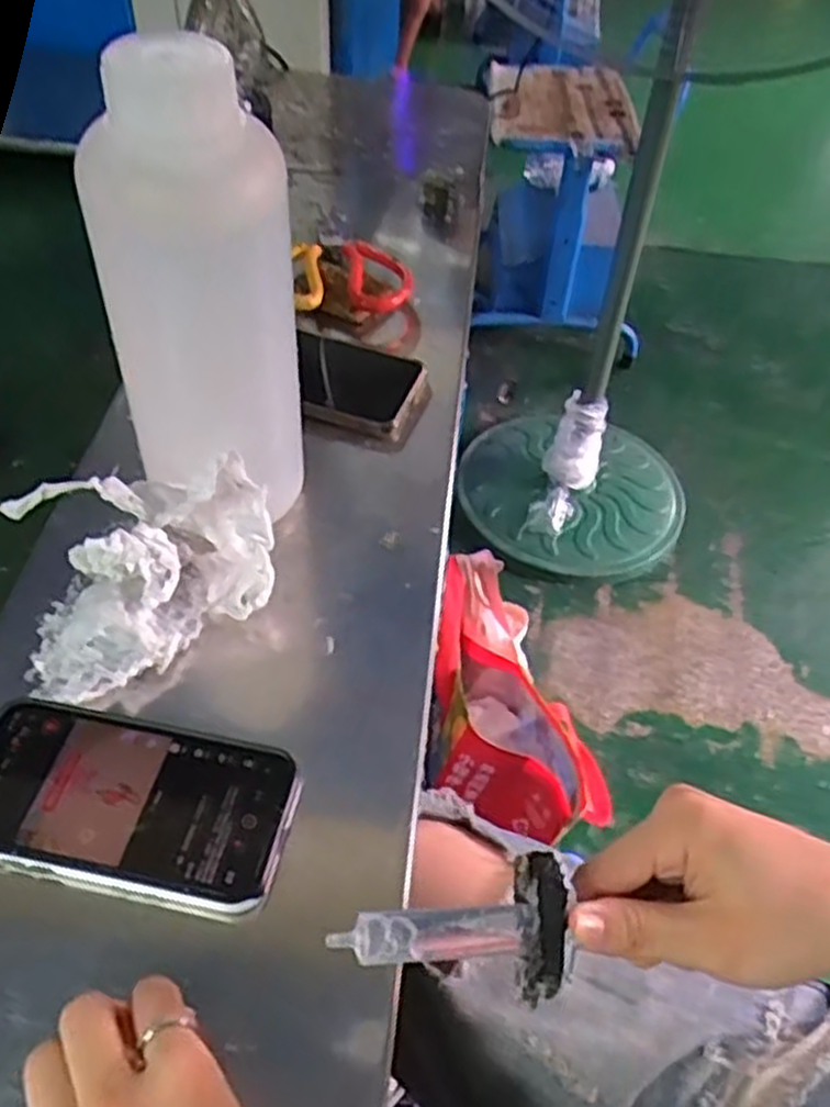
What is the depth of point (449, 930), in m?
0.29
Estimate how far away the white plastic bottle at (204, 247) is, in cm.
43.3
